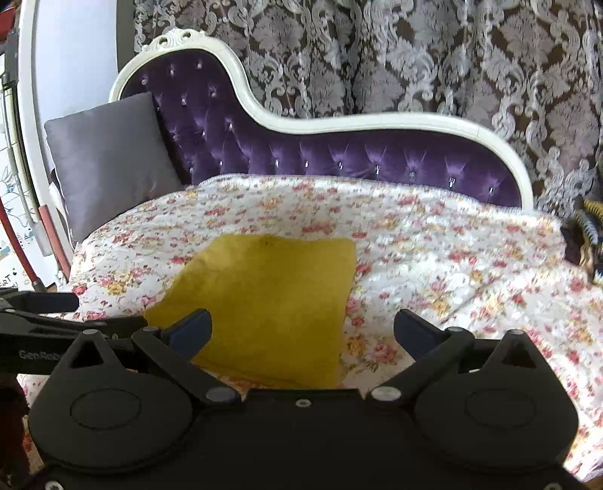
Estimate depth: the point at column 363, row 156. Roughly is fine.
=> 66cm
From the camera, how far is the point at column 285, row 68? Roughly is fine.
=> 68cm
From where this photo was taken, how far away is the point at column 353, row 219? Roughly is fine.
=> 52cm
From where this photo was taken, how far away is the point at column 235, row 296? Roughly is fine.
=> 30cm
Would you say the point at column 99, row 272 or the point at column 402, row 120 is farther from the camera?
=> the point at column 402, row 120
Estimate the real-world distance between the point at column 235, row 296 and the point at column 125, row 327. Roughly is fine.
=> 15cm
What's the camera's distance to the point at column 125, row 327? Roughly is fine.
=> 15cm
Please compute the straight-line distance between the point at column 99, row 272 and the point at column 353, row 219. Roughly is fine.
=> 44cm
